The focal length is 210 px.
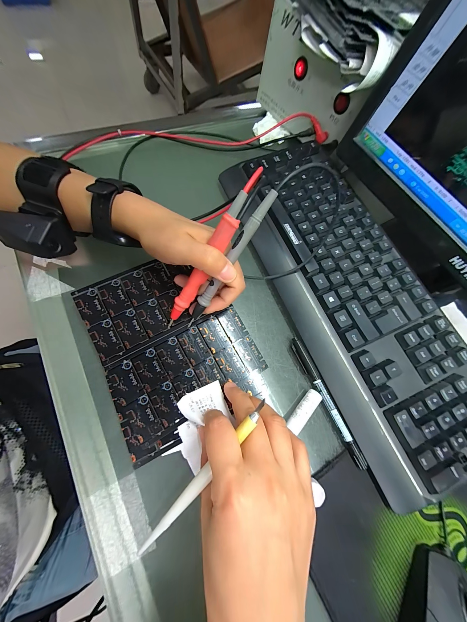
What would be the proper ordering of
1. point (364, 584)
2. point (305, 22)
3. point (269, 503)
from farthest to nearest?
point (305, 22) → point (364, 584) → point (269, 503)

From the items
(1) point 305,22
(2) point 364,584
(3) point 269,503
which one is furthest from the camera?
(1) point 305,22

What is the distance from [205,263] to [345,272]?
177 mm

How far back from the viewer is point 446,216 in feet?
0.714

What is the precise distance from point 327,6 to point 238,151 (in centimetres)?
16.0

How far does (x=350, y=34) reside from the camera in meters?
0.212

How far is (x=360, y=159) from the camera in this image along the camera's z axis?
0.259 metres

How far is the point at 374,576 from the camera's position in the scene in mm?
184

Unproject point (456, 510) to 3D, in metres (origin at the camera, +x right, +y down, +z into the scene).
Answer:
(0.226, 0.203, 0.211)

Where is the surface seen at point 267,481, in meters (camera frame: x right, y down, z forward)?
(0.022, 0.108, 0.131)

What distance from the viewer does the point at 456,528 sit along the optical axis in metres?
0.205

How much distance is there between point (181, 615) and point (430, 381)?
1.008ft

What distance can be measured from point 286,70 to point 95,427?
52.1 centimetres

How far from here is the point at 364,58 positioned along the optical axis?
0.724 feet

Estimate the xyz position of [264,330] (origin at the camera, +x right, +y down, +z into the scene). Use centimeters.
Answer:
(3.7, 2.3, 24.9)

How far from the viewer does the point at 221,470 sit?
5.14 inches

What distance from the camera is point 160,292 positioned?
22.9cm

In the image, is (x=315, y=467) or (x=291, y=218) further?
(x=291, y=218)

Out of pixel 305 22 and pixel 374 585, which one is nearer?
pixel 374 585

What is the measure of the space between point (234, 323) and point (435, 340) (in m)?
0.221

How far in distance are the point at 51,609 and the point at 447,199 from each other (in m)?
0.865

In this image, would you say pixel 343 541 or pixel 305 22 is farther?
pixel 305 22

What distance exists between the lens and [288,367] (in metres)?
0.238
